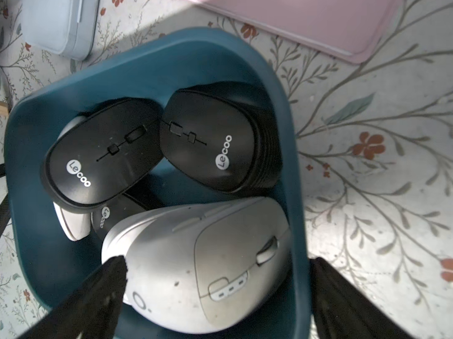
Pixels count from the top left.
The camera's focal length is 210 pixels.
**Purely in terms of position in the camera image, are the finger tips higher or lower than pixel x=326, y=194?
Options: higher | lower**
lower

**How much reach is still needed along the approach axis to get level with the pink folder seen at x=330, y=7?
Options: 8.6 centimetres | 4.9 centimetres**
8.6 centimetres

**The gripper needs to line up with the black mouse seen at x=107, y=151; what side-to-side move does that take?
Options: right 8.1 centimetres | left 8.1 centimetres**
left 8.1 centimetres

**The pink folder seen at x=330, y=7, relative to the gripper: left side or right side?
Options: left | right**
right

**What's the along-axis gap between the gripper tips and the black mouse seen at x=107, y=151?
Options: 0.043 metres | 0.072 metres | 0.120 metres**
0.072 metres

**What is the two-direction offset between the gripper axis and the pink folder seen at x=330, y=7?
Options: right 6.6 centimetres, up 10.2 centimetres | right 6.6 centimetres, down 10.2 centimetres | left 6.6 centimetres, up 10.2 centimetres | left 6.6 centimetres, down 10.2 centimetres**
right 6.6 centimetres, up 10.2 centimetres

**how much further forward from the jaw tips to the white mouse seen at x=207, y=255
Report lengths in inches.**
0.4 inches

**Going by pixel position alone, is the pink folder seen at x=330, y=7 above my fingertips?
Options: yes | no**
yes

